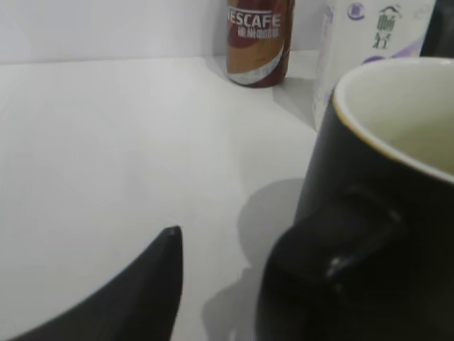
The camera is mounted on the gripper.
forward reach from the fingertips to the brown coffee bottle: 7.7 in
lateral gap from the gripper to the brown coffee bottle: 0.9 in to the right
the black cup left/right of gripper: right
